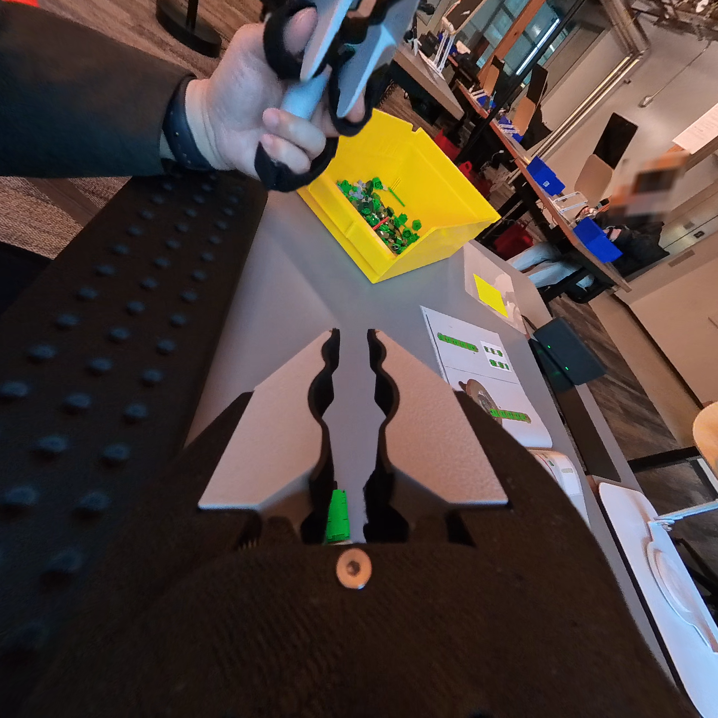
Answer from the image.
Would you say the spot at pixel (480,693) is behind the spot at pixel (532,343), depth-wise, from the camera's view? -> No
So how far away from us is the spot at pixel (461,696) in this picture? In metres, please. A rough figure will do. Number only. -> 0.04
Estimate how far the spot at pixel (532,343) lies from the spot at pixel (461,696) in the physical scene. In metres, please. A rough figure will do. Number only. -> 0.63
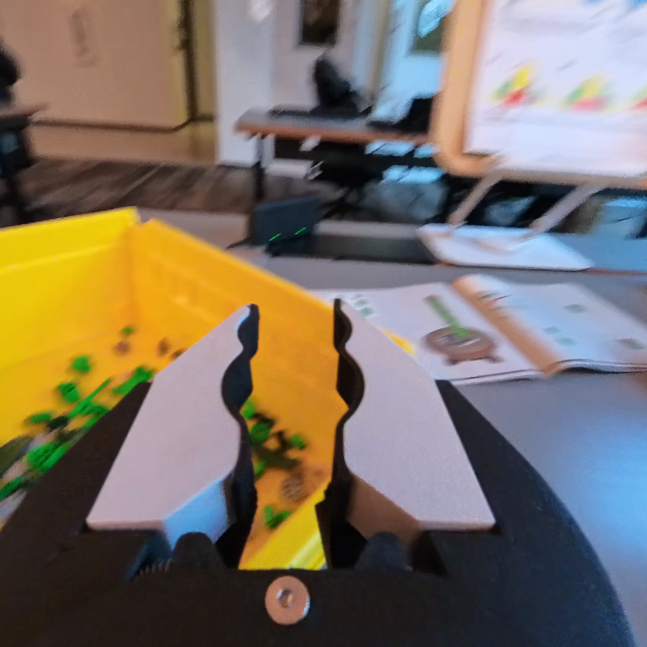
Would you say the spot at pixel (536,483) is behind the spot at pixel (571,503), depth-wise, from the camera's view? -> No
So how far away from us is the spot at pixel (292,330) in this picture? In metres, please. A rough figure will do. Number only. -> 0.23
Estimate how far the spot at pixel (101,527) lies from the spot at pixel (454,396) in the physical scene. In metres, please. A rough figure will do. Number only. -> 0.08
